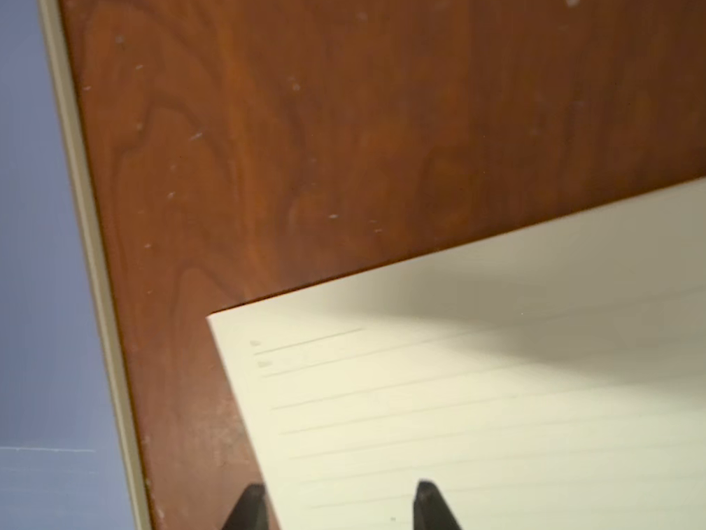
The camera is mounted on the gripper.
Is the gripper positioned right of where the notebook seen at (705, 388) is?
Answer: no
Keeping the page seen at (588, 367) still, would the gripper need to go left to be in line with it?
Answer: no
